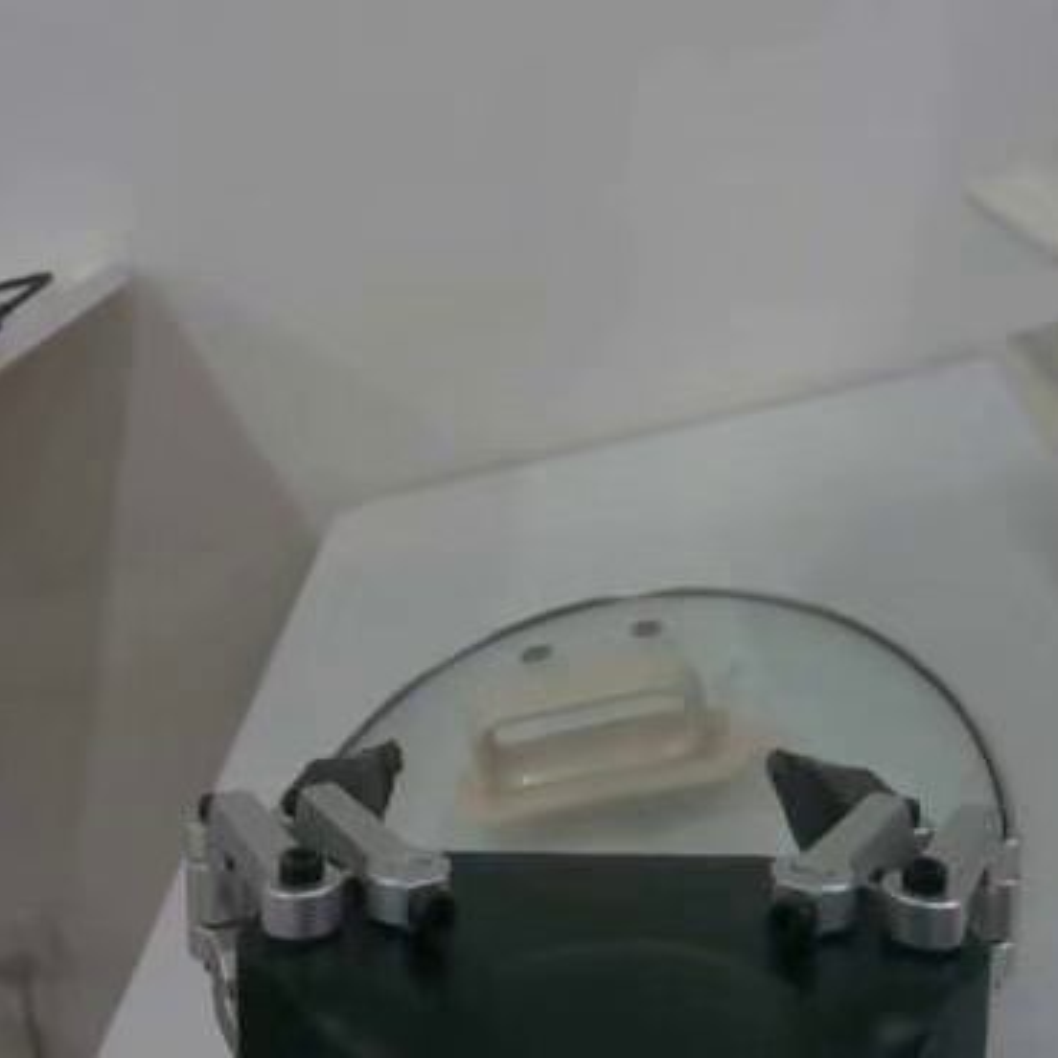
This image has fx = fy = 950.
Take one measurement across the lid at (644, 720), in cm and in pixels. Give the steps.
Real size ≈ 27.2 cm
Opposite edges: (372, 716), (973, 727)
Size in the image = √((973 - 372)² + (727 - 716)²) = 601 px
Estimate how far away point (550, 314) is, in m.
0.621
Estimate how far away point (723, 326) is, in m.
0.616
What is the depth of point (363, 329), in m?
0.633
